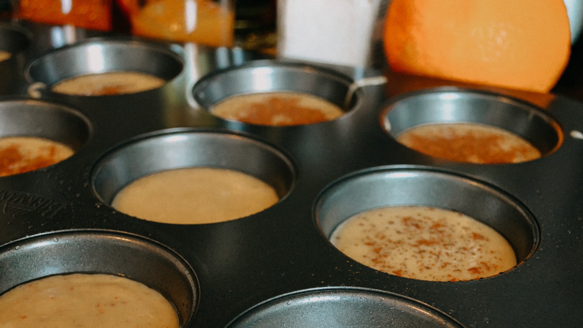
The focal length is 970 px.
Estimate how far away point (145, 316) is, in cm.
27.3
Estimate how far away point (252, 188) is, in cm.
33.3
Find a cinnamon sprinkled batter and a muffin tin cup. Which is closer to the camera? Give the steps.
Cinnamon sprinkled batter: pixel (424, 244), depth ≈ 30.0 cm
Muffin tin cup: pixel (357, 324), depth ≈ 25.9 cm
Depths: 25.9 < 30.0
Closer: muffin tin cup
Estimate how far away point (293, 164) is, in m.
0.314
